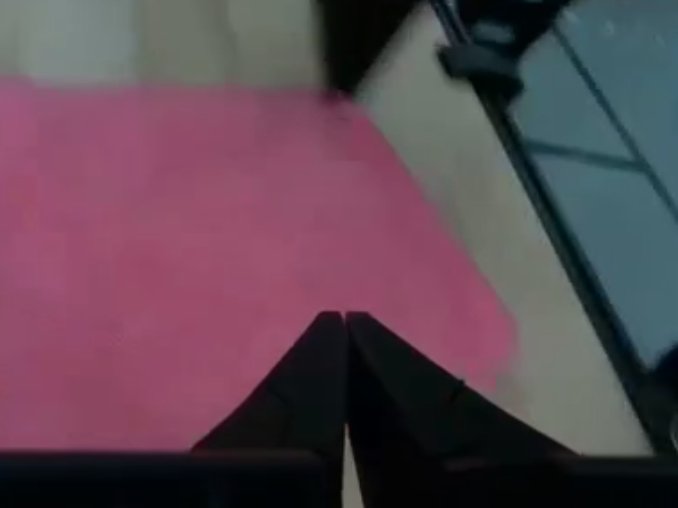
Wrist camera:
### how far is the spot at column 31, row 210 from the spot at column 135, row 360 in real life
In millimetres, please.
60

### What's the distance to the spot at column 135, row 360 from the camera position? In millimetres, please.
166

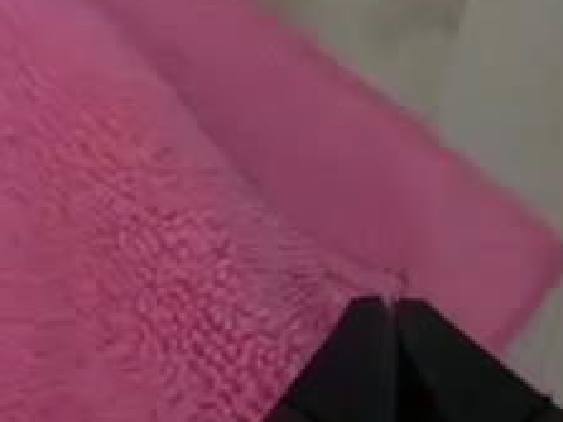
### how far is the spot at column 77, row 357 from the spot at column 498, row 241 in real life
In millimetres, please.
86

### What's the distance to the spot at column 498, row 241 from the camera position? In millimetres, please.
168

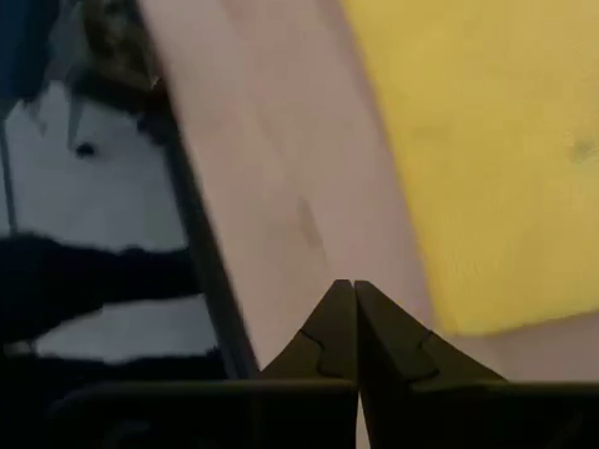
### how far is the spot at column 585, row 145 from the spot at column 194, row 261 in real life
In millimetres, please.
189

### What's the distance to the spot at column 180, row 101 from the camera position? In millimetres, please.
248

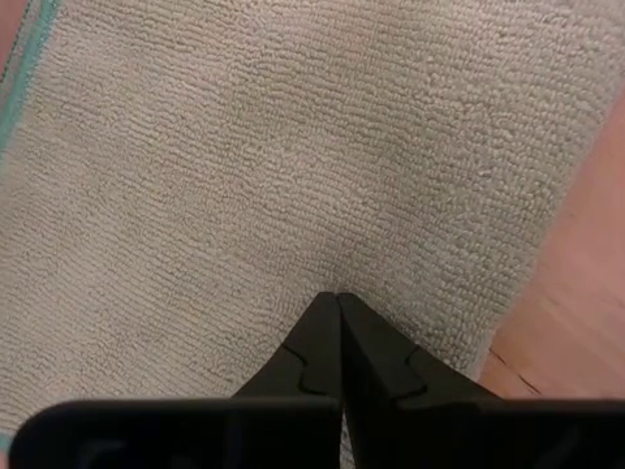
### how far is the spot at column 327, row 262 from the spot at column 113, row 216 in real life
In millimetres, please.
77

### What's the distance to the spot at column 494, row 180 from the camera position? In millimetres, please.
111

